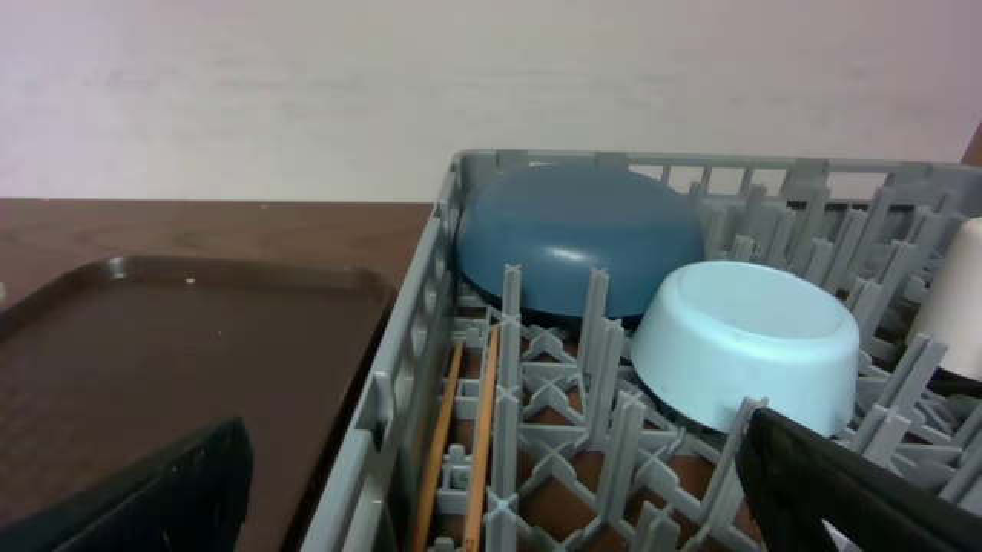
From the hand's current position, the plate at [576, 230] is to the right.
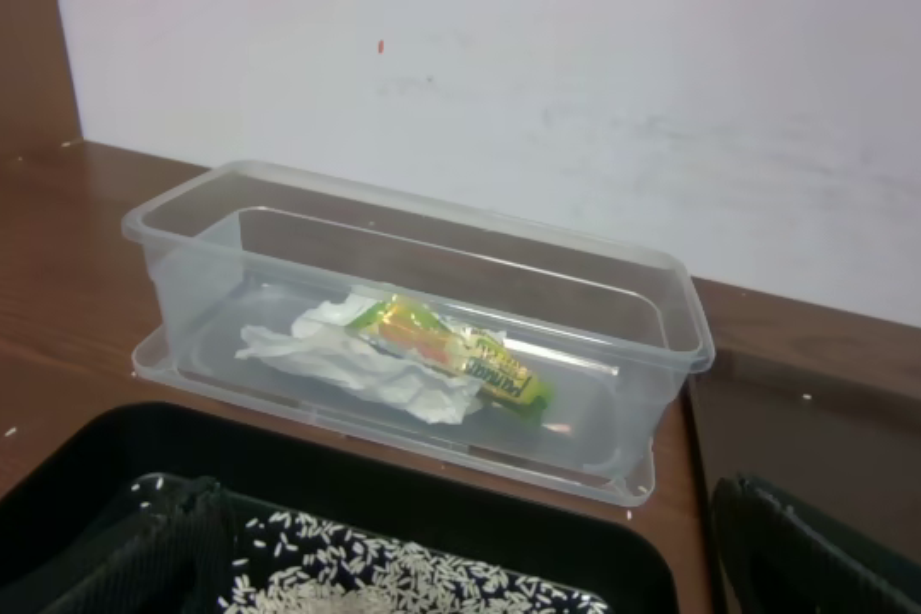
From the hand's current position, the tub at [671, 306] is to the right.
